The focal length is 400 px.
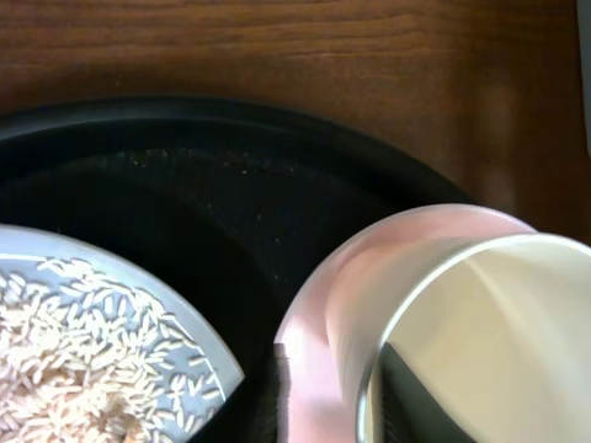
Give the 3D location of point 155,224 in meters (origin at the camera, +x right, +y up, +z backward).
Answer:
(-0.053, -0.001, -0.159)

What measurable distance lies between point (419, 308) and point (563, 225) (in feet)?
0.347

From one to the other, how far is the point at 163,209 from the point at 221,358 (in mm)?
62

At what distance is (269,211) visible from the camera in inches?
6.48

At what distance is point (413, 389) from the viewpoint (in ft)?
0.224

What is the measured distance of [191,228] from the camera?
0.528ft

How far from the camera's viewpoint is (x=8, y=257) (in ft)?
0.489

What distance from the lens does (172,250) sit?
161 millimetres

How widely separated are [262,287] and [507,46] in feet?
0.525

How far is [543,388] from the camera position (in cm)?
11.5

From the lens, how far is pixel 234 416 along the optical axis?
0.208 feet

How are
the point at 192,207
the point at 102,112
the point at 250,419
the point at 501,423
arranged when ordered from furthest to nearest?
1. the point at 192,207
2. the point at 102,112
3. the point at 501,423
4. the point at 250,419

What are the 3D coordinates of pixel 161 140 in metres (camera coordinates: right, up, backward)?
(-0.049, 0.030, -0.153)

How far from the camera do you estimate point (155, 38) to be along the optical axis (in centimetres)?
16.1

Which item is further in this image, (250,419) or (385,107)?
(385,107)

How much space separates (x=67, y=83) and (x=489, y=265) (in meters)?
0.165

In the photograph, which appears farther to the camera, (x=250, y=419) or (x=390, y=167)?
(x=390, y=167)

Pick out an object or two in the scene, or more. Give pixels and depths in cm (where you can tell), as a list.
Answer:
- pinkish bowl (312,336)
- cream cup (517,345): 12.4 cm
